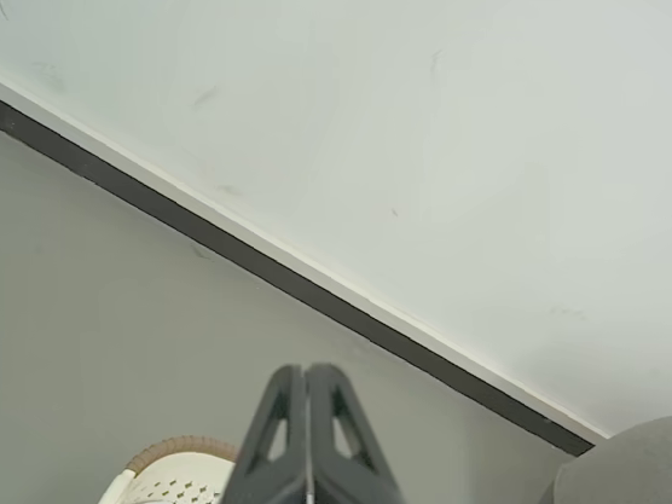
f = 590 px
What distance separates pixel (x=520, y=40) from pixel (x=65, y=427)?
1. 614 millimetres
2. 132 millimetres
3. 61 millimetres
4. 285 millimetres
1
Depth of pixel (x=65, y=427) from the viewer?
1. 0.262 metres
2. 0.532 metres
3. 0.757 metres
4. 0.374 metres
2
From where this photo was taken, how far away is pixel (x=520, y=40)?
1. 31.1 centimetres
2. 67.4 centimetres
2
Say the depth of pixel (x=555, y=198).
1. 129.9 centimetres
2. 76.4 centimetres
2
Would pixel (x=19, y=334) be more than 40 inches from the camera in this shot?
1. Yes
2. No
2
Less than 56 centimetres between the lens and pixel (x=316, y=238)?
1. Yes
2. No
2
